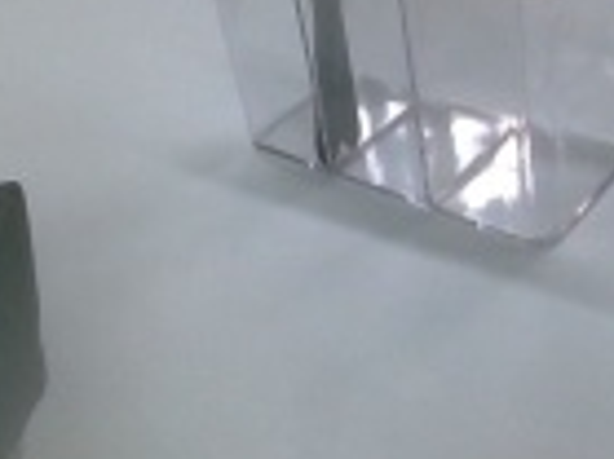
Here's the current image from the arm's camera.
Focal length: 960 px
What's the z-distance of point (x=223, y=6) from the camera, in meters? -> 0.314 m
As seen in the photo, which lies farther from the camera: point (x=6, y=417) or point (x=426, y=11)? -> Point (x=426, y=11)
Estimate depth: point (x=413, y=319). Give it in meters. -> 0.267 m
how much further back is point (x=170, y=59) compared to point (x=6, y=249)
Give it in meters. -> 0.335 m
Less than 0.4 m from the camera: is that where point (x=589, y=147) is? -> Yes
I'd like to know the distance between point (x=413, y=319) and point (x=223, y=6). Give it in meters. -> 0.123 m
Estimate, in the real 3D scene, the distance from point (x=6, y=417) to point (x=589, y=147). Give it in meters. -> 0.219 m
